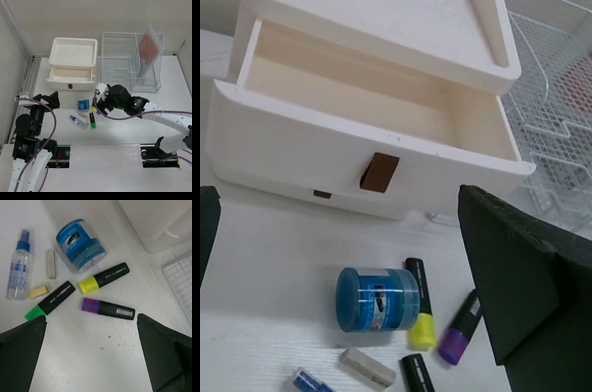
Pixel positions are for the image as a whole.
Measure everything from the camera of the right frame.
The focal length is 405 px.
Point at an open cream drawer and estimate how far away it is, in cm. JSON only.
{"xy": [359, 103], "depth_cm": 40.9}
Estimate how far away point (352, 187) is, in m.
0.332
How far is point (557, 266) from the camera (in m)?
0.079
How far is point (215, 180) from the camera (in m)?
0.492
